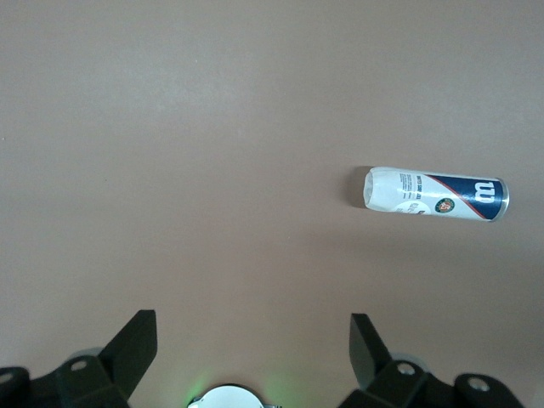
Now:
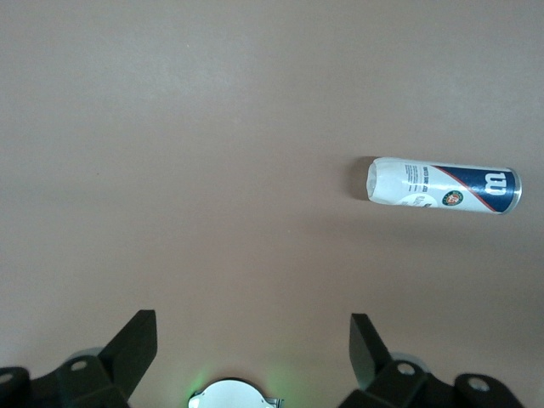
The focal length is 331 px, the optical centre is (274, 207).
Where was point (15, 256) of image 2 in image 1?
[20, 260]
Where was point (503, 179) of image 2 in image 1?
[492, 188]
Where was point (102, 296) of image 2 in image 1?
[104, 300]
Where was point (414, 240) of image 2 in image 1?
[409, 246]
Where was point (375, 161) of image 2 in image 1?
[371, 170]
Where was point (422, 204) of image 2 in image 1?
[415, 211]
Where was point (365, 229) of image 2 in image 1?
[362, 236]
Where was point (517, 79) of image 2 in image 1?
[502, 96]
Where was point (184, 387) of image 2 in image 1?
[183, 393]
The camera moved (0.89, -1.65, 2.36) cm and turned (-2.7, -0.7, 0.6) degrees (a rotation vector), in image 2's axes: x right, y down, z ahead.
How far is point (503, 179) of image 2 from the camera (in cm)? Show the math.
Match in image 1: (492, 188)
Lens distortion: small
Corrected for the turn = (492, 188) rotated by (2.7, 0.7, -0.6) degrees = (498, 170)
Parallax in y = 170 - 179 = -9 px, too small to triangulate
Depth by eye ≈ 49.0 cm
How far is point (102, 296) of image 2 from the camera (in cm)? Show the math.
Match in image 1: (104, 300)
Lens distortion: small
Corrected for the turn = (104, 300) rotated by (2.7, 0.7, -0.6) degrees = (112, 285)
Parallax in y = 285 - 296 = -11 px
Pixels from centre = 285 - 207 = 78 px
Depth = (focal length · move down - pixels from centre · move ahead) / parallax = (331 · (-1.65) - 78 · 2.36) / (-11) = (-546.15 - 184.08) / (-11) = -730.23 / (-11) = 66.4 cm
